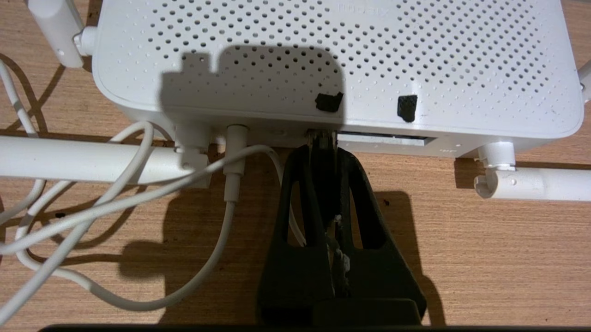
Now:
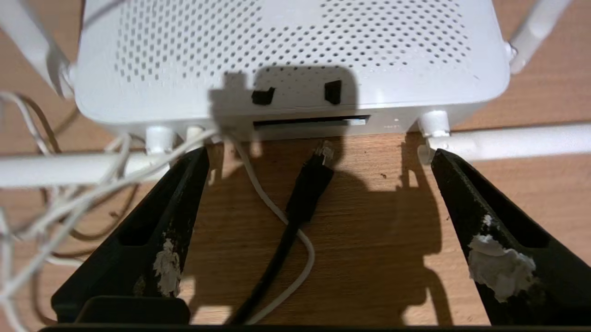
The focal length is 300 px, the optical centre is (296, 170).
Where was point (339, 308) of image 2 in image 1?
out of view
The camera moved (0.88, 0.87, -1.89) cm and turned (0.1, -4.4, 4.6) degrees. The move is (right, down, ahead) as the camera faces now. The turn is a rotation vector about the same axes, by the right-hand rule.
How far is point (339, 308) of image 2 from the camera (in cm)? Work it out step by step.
Match in image 1: out of view, so can't triangulate
Depth ≈ 14.1 cm
